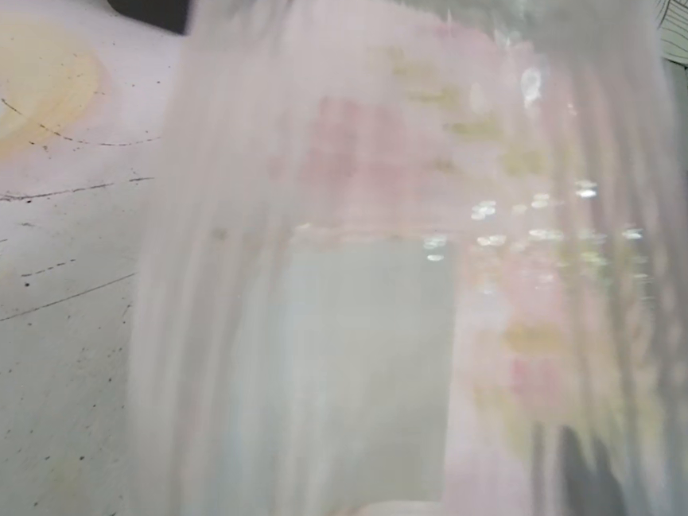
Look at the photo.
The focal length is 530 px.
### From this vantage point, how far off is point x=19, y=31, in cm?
Looks like 38.8 cm.

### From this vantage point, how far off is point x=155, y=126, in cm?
Looks like 35.0 cm.

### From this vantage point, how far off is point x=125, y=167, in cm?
Looks like 32.6 cm.

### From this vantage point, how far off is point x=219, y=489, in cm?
Looks like 8.6 cm.

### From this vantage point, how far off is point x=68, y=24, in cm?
Looks like 40.1 cm.

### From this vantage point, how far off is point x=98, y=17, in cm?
Looks like 41.2 cm.

